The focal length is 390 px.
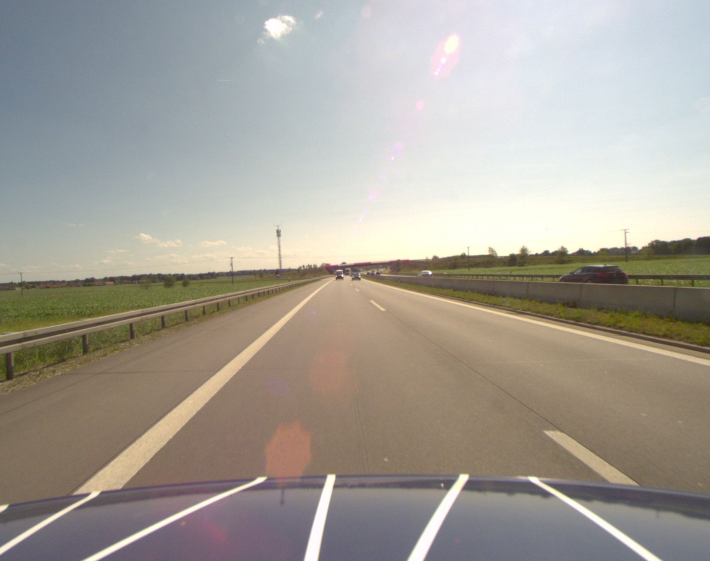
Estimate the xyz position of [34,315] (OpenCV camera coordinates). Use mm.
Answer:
(-39896, 4315, 46317)

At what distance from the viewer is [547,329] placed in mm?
10705

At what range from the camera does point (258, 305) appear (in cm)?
2136

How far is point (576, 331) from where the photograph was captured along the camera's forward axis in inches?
425

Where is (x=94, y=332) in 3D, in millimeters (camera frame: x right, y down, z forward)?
(-5639, 1117, 8112)

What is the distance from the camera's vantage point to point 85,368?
24.1 feet

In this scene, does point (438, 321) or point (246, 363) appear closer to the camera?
point (246, 363)

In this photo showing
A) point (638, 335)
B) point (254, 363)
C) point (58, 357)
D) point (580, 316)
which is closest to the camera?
point (254, 363)

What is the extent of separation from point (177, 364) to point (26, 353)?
2399 mm

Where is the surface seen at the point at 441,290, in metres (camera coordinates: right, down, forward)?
(5.79, 0.68, 27.35)

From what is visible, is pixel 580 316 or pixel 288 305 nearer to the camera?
pixel 580 316

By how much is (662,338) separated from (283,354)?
25.9ft

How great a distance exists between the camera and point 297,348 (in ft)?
29.1

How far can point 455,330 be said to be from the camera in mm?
10782

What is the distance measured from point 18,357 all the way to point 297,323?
26.2ft

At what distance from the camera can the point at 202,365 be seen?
7307 millimetres

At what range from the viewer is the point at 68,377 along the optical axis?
6692 millimetres

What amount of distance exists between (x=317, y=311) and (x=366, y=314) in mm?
2647

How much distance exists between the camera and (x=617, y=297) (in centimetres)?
1152

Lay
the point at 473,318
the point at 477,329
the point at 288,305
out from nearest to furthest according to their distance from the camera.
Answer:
the point at 477,329, the point at 473,318, the point at 288,305

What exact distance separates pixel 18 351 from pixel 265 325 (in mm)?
7277

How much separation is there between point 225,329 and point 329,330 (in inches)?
133

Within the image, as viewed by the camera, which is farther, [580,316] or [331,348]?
[580,316]
